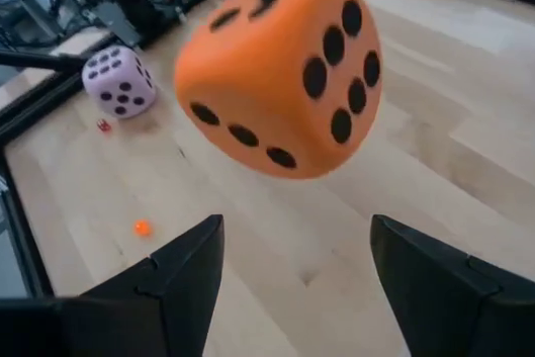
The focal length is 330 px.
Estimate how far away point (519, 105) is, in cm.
37.4
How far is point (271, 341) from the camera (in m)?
0.316
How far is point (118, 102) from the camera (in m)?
0.498
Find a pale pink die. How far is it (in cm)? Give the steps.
Location: (117, 82)
Edge pixels: (97, 52), (139, 113)
Size in the image = √((139 - 97)² + (113 - 52)²) = 74 px
Real size ≈ 10.8 cm
Depth = focal length × real size / size in the image = 330 × 10.8 / 74 = 48.2 cm
